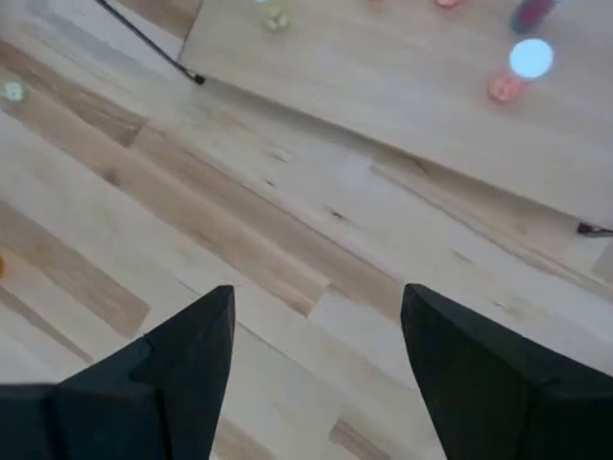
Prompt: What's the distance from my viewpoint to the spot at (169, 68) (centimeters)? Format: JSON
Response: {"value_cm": 44.1}

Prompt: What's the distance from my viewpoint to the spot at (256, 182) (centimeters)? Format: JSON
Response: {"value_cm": 42.5}

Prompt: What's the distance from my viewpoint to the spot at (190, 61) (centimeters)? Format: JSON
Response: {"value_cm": 38.9}

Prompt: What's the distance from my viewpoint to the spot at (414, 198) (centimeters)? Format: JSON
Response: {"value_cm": 40.1}

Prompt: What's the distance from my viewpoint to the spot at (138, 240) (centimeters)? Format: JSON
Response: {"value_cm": 44.4}

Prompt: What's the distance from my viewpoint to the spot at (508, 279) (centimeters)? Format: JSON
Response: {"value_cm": 38.7}

